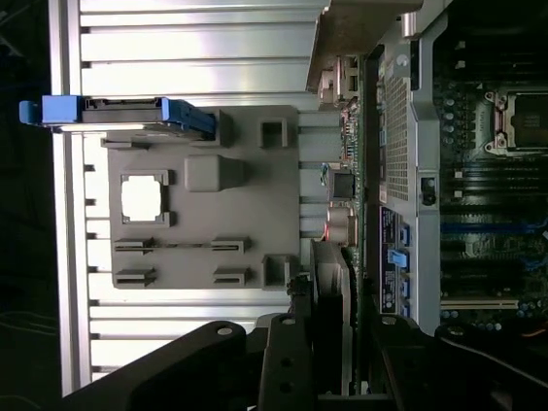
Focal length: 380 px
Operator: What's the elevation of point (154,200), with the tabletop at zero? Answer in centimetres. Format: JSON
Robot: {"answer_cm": 2.2}
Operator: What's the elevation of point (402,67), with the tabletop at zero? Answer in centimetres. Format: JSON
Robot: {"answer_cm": 14.9}
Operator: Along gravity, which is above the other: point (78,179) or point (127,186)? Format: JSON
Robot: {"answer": "point (127,186)"}
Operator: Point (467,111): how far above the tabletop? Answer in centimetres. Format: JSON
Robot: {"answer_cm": 1.6}
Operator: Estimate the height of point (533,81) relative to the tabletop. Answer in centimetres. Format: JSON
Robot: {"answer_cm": 1.5}
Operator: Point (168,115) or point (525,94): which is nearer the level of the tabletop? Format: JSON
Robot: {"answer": "point (525,94)"}
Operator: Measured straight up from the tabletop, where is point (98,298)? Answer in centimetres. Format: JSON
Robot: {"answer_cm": 0.0}
